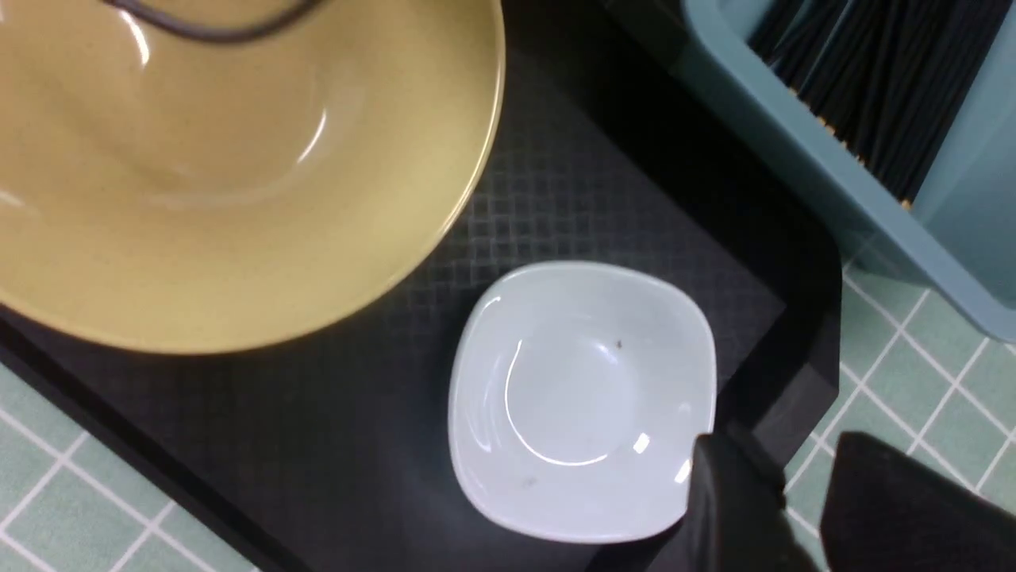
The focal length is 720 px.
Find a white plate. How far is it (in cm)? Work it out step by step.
Pixel: (579, 397)
Edge pixels: (563, 541), (600, 263)
Span in the image = sqrt((600 - 563)^2 + (541 - 263)^2) = 280 px
Physical span: about 12.9 cm
Distance = focal length * physical span / span in the image = 720 * 12.9 / 280 = 33.2 cm
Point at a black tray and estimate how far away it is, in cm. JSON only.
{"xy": [239, 445], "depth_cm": 33.2}
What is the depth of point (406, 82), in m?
0.311
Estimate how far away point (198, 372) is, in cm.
33.0
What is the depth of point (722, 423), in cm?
36.8
